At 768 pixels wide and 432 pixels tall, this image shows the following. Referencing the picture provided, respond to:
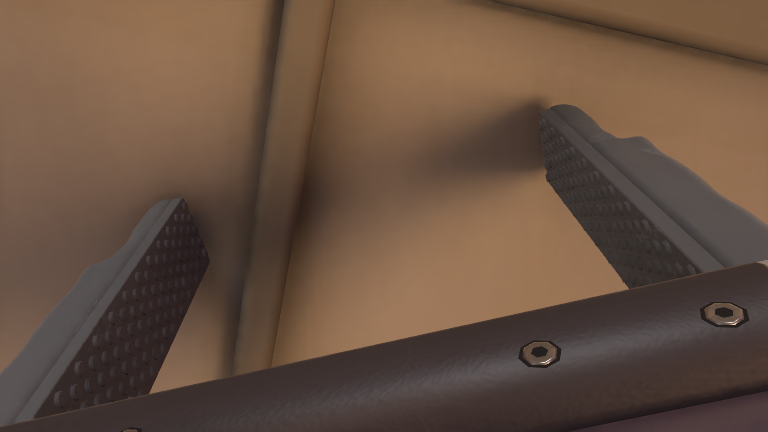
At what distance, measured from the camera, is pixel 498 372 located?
2.62 inches

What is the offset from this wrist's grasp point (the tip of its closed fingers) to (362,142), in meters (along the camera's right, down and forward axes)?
(-0.001, -0.015, 0.002)

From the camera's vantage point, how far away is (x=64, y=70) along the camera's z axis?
17.0cm

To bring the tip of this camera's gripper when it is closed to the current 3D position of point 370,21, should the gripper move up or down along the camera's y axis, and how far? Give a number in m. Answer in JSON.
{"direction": "up", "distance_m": 0.048}

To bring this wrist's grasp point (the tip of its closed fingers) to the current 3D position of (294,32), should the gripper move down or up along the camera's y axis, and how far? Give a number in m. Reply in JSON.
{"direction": "up", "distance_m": 0.040}

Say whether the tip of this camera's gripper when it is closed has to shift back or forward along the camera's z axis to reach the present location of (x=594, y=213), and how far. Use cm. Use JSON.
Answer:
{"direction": "back", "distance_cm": 4.5}

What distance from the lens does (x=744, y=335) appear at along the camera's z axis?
63mm

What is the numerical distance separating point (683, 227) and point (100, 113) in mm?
158

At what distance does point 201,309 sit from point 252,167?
58mm

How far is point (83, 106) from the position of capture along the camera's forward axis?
0.175m

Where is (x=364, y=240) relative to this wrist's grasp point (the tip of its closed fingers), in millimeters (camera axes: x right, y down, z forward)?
(-1, 17, 17)

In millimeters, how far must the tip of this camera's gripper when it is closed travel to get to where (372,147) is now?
14

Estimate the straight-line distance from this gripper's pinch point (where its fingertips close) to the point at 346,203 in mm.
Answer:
13

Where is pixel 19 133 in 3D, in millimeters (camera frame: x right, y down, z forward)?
(-108, -24, 177)

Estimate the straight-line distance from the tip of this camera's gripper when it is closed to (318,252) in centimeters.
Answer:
3.2

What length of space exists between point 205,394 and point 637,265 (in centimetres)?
8.6

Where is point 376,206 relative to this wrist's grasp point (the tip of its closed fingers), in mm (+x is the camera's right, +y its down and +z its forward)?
(3, 5, 12)

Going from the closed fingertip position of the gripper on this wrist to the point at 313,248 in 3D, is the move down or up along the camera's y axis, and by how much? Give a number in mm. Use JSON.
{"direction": "down", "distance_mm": 19}

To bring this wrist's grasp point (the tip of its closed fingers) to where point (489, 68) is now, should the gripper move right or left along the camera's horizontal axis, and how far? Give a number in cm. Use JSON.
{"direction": "right", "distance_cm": 3.7}

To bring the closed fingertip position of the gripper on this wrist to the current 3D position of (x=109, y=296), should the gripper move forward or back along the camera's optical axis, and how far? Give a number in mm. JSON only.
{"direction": "back", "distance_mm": 52}
